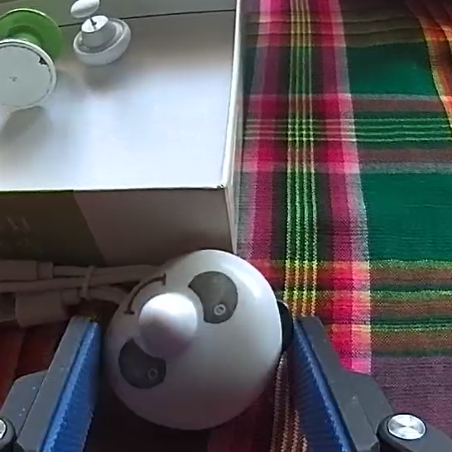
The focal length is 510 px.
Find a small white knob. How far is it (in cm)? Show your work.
Position in the image: (167, 321)
Edge pixels: (165, 359), (171, 292)
Size in pixels = √((171 - 165)² + (359 - 292)²) = 67 px
True size ≈ 1.5 cm
Distance = focal length × true size / size in pixels = 510 × 1.5 / 67 = 11.4 cm
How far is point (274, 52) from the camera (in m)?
0.208
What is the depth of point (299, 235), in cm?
14.7
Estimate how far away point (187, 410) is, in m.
0.107
